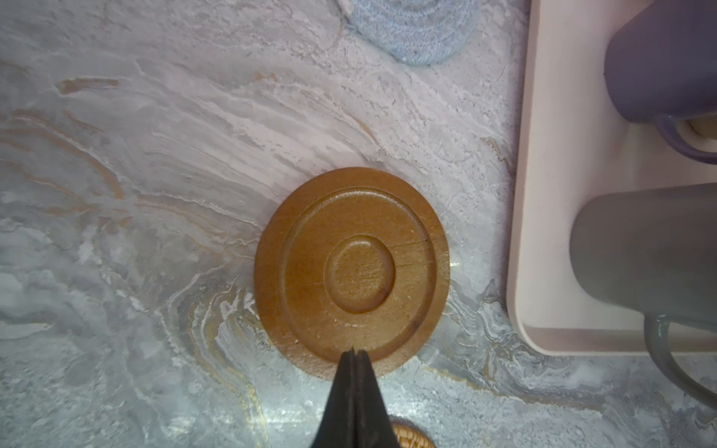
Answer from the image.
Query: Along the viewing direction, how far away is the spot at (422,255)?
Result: The depth is 148 mm.
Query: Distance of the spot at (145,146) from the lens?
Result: Estimated at 122 mm.
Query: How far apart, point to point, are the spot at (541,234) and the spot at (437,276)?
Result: Roughly 90 mm in a straight line.
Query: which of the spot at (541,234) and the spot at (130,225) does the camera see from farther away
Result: The spot at (541,234), I'd say.
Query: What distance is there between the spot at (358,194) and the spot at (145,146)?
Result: They're about 107 mm apart.
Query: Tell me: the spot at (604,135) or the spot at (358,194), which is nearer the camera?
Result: Looks like the spot at (358,194).
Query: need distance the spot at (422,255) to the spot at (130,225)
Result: Approximately 151 mm.
